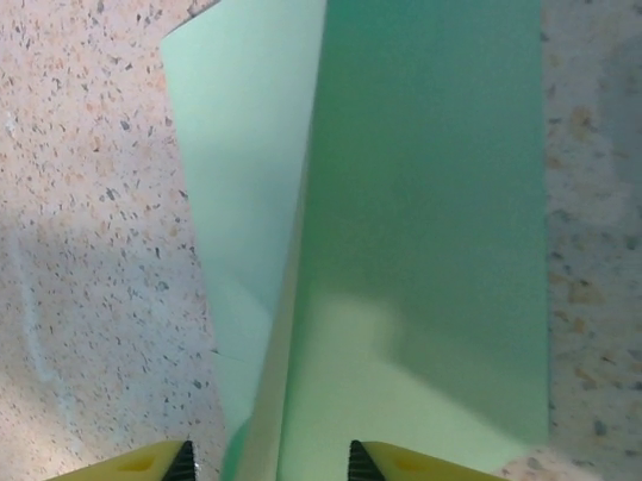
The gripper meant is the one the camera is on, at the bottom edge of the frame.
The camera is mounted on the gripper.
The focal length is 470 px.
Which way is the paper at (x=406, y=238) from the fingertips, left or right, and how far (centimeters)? right 2.9 cm
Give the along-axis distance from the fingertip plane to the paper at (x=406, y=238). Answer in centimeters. approx. 2.8 cm
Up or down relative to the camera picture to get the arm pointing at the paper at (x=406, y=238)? up
